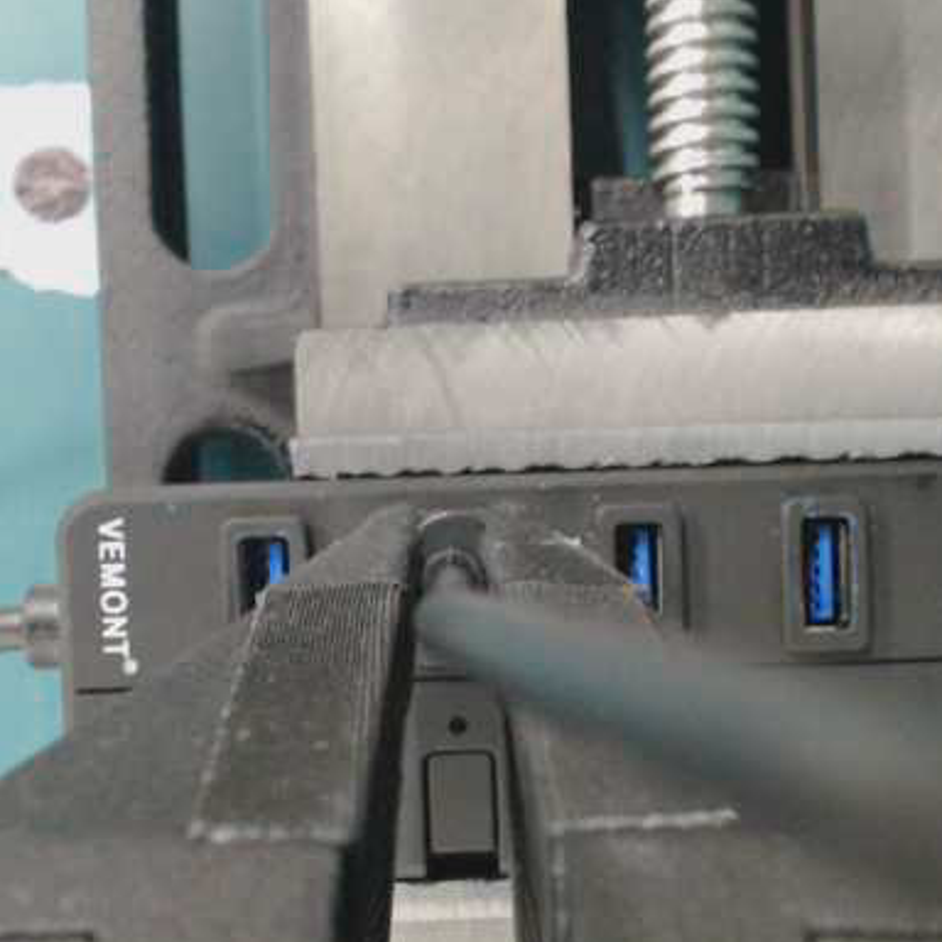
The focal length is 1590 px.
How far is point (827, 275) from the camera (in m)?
0.183
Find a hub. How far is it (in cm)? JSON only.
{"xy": [908, 707], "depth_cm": 18.0}
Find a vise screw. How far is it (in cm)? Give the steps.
Location: (705, 94)
Edge pixels: (648, 106), (756, 106)
Apparent span = 756 - 648 = 108 px
True span ≈ 1.3 cm
Depth = focal length * true span / apparent span = 1590 * 1.3 / 108 = 19.1 cm
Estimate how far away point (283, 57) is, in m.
0.223
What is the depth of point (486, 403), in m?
0.179
